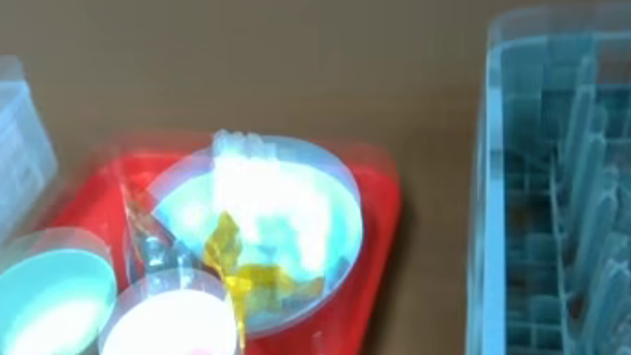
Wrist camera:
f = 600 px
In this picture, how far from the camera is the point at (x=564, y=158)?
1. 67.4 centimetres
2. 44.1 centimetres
2. 44.1 centimetres
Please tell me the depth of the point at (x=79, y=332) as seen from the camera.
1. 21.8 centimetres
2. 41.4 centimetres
2. 41.4 centimetres
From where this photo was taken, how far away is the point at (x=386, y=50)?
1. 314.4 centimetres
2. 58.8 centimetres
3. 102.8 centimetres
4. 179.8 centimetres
2. 58.8 centimetres
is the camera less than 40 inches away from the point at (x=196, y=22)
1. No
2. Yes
2. Yes
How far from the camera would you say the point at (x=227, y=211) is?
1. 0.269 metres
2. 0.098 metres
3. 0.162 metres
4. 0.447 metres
4. 0.447 metres
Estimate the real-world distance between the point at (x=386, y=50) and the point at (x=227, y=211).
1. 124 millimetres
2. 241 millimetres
2. 241 millimetres
